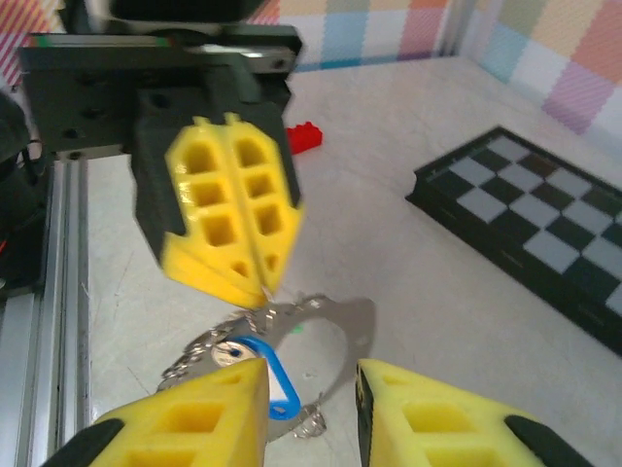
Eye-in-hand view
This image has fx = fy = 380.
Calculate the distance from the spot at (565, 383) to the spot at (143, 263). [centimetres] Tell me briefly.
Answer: Straight line: 39.4 cm.
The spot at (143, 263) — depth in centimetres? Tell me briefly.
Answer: The spot at (143, 263) sits about 37.5 cm away.
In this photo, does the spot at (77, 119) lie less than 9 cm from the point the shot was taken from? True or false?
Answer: False.
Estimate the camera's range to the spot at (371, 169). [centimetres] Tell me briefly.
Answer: Its depth is about 50.0 cm.
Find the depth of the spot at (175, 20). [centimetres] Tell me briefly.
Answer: It's about 13.1 cm away.
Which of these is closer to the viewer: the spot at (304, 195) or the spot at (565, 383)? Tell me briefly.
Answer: Going with the spot at (565, 383).
